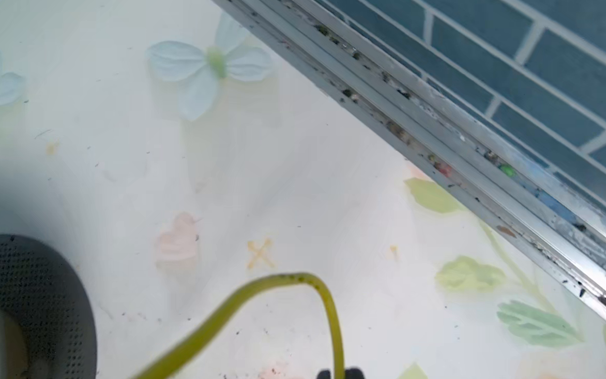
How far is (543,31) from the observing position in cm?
16.0

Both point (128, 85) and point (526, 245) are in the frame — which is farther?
point (128, 85)

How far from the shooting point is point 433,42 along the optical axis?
24.0cm

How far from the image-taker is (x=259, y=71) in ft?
0.952

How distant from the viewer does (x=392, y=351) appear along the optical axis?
224 mm

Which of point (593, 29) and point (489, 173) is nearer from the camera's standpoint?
point (593, 29)

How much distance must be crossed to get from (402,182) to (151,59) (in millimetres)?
239

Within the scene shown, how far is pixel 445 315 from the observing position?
21.9 cm

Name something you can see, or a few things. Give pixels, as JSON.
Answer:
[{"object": "yellow cable", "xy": [336, 335]}]

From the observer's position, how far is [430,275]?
0.743ft

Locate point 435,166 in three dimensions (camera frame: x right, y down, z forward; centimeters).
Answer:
(10.4, -1.6, 26.1)

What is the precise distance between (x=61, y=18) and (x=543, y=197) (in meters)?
0.457

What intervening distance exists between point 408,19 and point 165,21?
0.216 m

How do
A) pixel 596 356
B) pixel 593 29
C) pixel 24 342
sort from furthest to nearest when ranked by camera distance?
pixel 24 342 → pixel 596 356 → pixel 593 29

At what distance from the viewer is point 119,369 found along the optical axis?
270 millimetres

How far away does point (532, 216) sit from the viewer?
23.3 centimetres

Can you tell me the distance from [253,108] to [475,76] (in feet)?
0.553

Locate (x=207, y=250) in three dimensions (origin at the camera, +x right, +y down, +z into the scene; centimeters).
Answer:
(-7.0, 4.3, 27.1)
